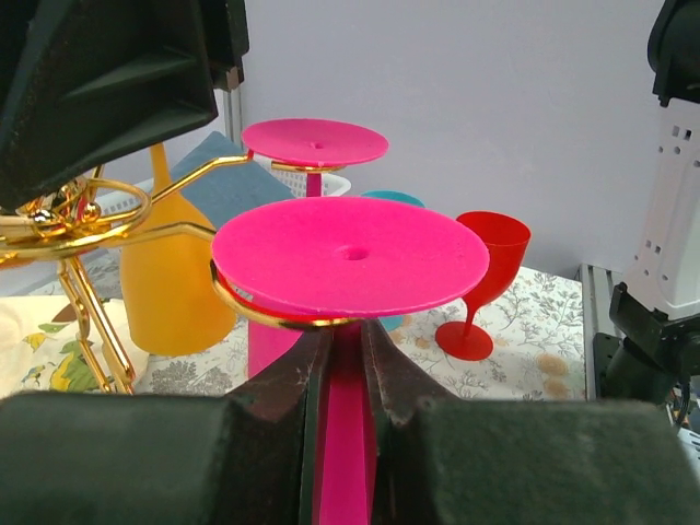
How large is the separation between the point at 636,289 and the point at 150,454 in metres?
0.476

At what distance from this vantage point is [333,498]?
12.2 centimetres

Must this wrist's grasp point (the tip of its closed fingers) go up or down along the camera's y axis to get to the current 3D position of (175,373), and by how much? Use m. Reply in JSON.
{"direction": "down", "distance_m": 0.098}

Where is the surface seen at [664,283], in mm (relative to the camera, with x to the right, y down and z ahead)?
(280, 14, 377)

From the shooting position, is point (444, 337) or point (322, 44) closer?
point (444, 337)

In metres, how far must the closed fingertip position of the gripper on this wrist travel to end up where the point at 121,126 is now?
0.106

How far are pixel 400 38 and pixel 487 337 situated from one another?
19.91 inches

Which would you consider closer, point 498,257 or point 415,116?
point 498,257

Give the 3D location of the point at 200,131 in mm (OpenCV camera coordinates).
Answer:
(-298, -268, 829)

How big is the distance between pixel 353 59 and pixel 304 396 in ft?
2.556

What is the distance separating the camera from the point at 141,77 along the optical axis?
0.141 meters

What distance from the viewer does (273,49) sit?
79.7 cm

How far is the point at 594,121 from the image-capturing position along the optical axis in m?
0.654

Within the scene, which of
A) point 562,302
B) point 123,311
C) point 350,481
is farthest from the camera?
point 562,302

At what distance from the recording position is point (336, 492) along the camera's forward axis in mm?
122

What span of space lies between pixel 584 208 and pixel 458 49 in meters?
0.338

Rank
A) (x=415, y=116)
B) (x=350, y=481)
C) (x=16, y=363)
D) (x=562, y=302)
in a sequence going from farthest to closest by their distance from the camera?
(x=415, y=116) > (x=562, y=302) > (x=16, y=363) > (x=350, y=481)

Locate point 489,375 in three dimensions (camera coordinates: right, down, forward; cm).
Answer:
(16.3, 12.8, 50.4)

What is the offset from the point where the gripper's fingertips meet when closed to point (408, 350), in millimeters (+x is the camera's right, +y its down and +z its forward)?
(74, 84, 382)

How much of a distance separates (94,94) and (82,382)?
338mm

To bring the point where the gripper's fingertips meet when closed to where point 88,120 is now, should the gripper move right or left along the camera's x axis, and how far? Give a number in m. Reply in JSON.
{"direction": "left", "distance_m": 0.084}

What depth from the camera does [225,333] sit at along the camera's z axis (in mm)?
330

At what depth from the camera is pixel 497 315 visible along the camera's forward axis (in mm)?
609

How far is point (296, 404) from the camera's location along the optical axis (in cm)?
7.0

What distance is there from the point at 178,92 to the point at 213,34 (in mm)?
25

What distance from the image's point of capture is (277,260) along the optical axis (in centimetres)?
10.7
